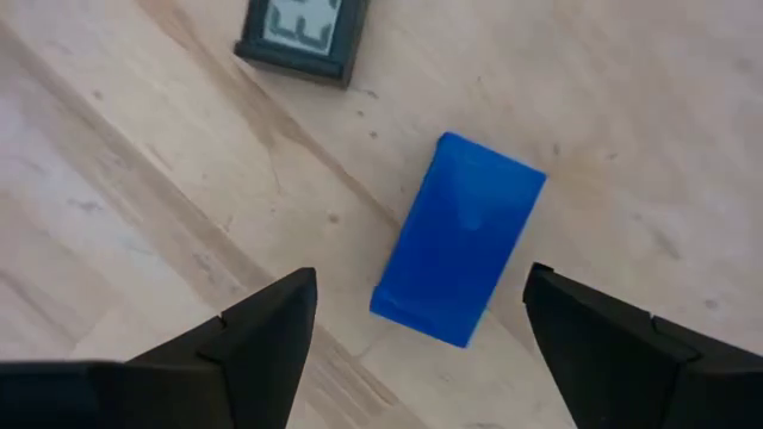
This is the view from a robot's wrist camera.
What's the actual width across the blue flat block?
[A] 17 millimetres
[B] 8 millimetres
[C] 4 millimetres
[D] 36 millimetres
D
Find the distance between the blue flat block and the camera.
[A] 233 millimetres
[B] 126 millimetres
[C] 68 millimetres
B
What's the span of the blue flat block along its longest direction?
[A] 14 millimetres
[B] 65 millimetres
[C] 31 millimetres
B
